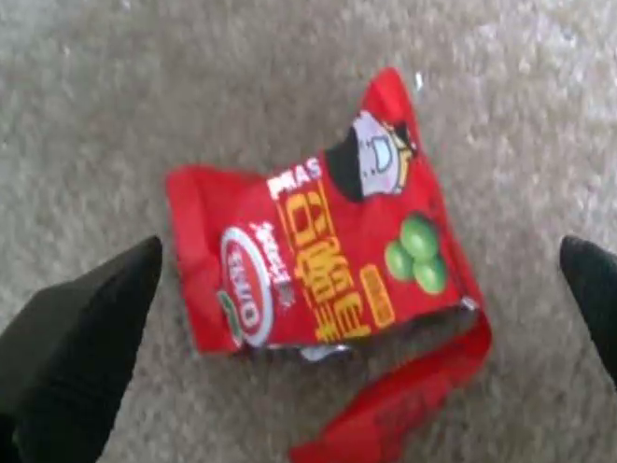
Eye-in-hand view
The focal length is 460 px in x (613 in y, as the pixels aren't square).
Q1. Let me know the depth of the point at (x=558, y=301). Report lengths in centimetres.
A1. Approximately 11.4 cm.

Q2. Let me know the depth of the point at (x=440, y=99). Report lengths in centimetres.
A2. Approximately 13.0 cm.

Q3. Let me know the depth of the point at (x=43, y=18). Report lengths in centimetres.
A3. Approximately 14.0 cm.

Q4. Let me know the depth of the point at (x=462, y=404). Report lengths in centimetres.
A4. Approximately 10.8 cm.

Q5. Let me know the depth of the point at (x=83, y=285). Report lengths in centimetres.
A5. Approximately 9.4 cm.

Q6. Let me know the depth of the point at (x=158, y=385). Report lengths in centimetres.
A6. Approximately 11.1 cm.

